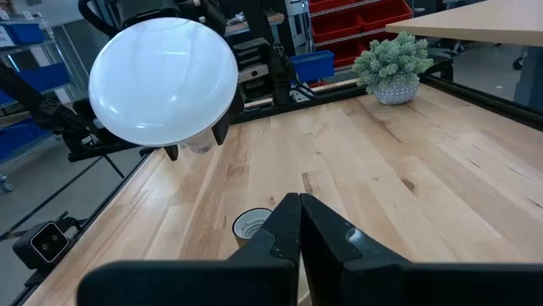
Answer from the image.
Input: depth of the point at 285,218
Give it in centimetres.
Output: 8.1 centimetres
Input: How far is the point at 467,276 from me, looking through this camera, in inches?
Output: 1.4 inches
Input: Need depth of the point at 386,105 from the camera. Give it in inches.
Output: 24.2 inches
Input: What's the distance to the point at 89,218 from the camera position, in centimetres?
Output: 47.0 centimetres
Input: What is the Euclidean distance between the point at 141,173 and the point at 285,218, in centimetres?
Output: 58.3 centimetres
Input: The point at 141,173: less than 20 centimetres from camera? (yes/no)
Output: No
